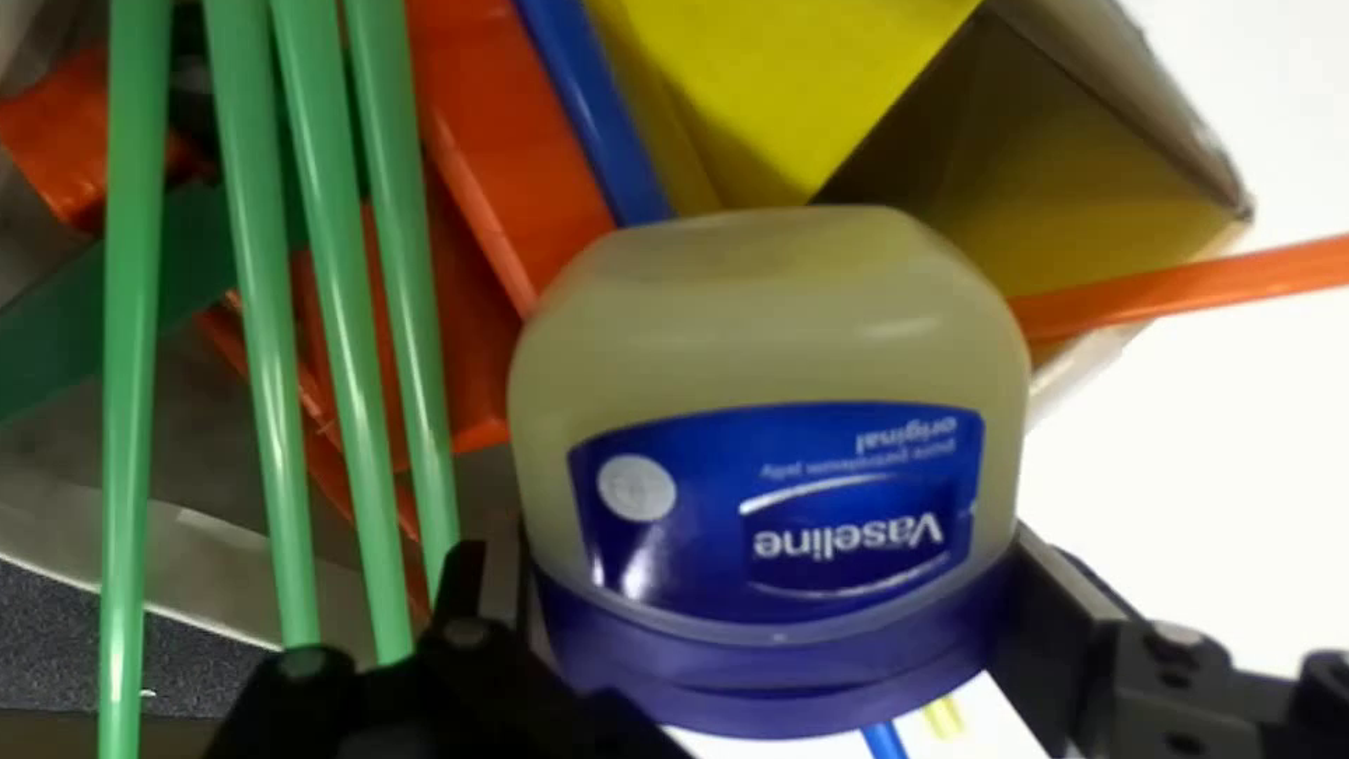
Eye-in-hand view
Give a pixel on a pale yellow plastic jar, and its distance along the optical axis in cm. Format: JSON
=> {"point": [767, 345], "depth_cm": 12.0}
